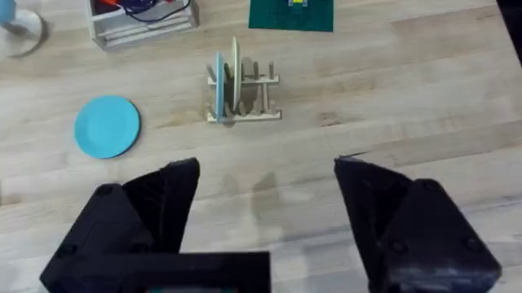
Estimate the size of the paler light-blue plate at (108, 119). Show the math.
Real size ≈ 11.7 cm
Opposite edges: (74, 126), (139, 126)
Size in the image = 139 − 74 = 65 px
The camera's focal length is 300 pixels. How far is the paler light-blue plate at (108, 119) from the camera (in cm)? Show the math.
Depth = focal length × real size / size in the image = 300 × 11.7 / 65 = 54.0 cm
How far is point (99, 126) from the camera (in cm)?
52.8
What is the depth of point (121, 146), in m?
0.516
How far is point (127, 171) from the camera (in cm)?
51.4
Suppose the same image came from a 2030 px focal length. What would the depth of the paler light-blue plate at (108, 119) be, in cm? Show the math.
Depth = focal length × real size / size in the image = 2030 × 11.7 / 65 = 365.4 cm
